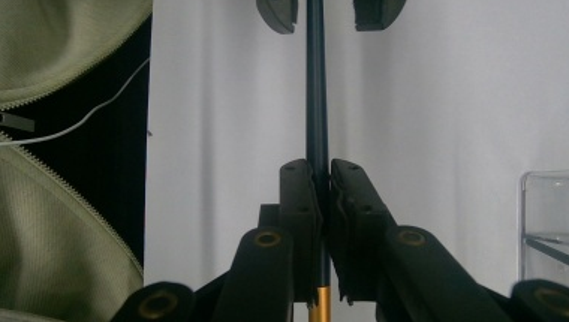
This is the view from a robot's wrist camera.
1. I need the actual distance from the surface at (x=526, y=217) to the thin dark-blue brush at (x=316, y=92), not the on-screen one. Use mm. Answer in a sentence.
The surface at (x=526, y=217) and the thin dark-blue brush at (x=316, y=92) sit about 204mm from each other.
2. Please tell me the depth of the thin dark-blue brush at (x=316, y=92) as seen from the camera. Use mm. Answer in a sentence.
The thin dark-blue brush at (x=316, y=92) lies at roughly 90mm from the camera.
3. how far away is the surface at (x=98, y=92) from the camera in this shot
Use mm. Tell me briefly.
The surface at (x=98, y=92) sits 231mm from the camera.
4. Any idea how far the surface at (x=466, y=208) is from the surface at (x=405, y=125) in mm? Answer in a sentence.
The surface at (x=466, y=208) and the surface at (x=405, y=125) sit about 69mm from each other.
5. What is the distance between the camera and the surface at (x=405, y=125) in mm? Answer in a sentence.
The distance between the lens and the surface at (x=405, y=125) is 214mm.
6. Estimate how far from the lens the surface at (x=336, y=63) is. Use mm. Answer in a sentence.
The picture puts the surface at (x=336, y=63) at a depth of 214mm.
7. Could you estimate how far the surface at (x=160, y=169) is from the camera in mm? Answer in a sentence.
Looking through the camera, the surface at (x=160, y=169) is about 201mm away.
